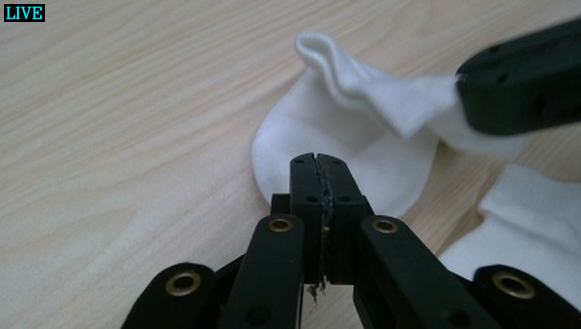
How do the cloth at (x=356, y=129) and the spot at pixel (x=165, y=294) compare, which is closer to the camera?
The spot at pixel (x=165, y=294) is nearer.
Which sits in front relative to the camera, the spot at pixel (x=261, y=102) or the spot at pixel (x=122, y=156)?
The spot at pixel (x=122, y=156) is closer.
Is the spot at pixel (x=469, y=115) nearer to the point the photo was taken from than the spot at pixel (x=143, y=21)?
yes
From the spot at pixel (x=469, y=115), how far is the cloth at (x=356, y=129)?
The distance is about 2.2 in.
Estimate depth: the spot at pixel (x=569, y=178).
Maybe 5.9 in.
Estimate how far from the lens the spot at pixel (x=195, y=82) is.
Approximately 6.4 in.
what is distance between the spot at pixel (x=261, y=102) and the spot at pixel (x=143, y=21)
Around 3.9 in, point to point.
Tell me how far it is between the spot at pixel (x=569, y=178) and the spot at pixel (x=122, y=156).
8.7 in
